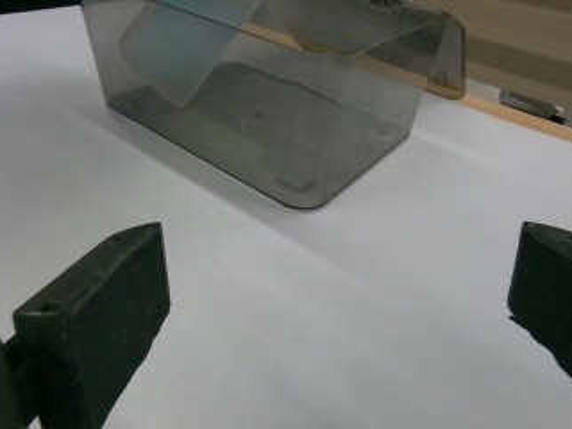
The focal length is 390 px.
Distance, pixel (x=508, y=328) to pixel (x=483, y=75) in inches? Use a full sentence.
distance from pixel (x=508, y=328) to pixel (x=483, y=75) is roughly 52.1 in
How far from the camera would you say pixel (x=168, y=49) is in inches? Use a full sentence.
The estimated depth of pixel (x=168, y=49) from the camera is 9.6 in.
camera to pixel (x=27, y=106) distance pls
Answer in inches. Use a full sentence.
Judging by eye, pixel (x=27, y=106) is 12.8 in from the camera.
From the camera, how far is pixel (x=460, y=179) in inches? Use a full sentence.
Along the camera's viewing axis, pixel (x=460, y=179) is 11.2 in out.
